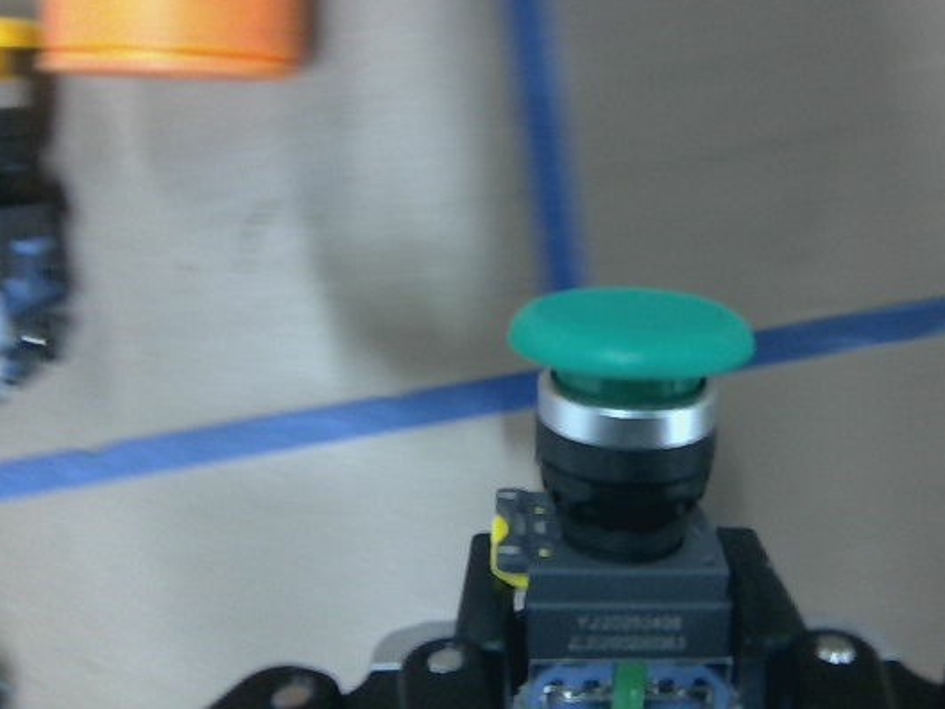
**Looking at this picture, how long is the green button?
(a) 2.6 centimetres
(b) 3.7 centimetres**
(b)

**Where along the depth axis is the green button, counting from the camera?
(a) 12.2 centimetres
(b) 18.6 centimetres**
(a)

